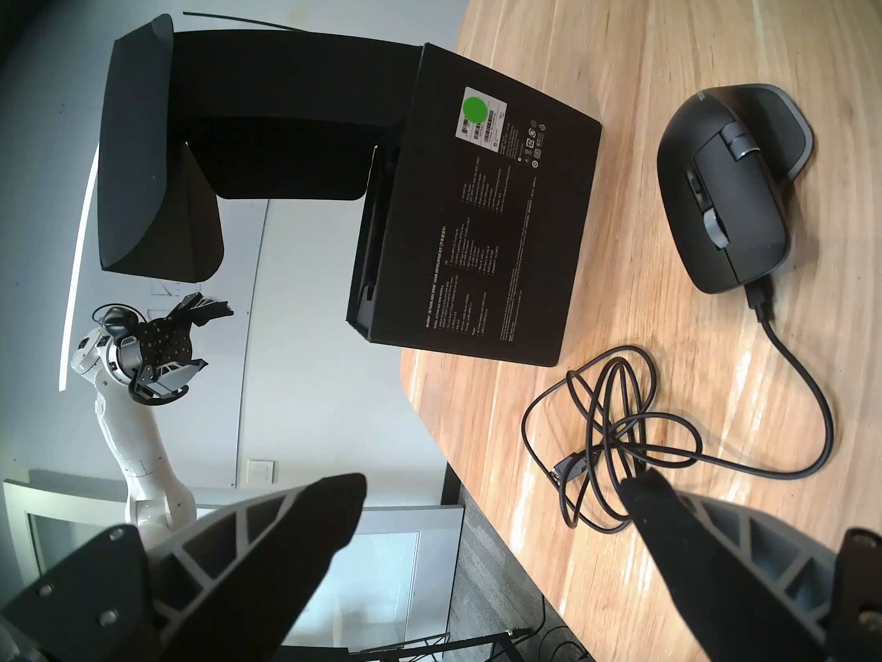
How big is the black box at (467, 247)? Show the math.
Physical span ≈ 20.7 cm
Opposite edges: (448, 352), (500, 74)
Span in the image = √((500 − 448)² + (352 − 74)²) = 283 px
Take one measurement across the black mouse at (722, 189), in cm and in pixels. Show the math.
Physical span ≈ 6.2 cm
Opposite edges: (662, 195), (788, 183)
Span in the image = √((788 − 662)² + (195 − 183)²) = 127 px
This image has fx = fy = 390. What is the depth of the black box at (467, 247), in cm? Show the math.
Depth = focal length × physical span ÷ span in the image = 390 × 20.7 ÷ 283 = 28.5 cm
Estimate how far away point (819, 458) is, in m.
0.14
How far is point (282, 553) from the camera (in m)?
0.07
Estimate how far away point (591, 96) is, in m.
0.32
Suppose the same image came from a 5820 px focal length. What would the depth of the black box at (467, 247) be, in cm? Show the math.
Depth = focal length × physical span ÷ span in the image = 5820 × 20.7 ÷ 283 = 425.7 cm
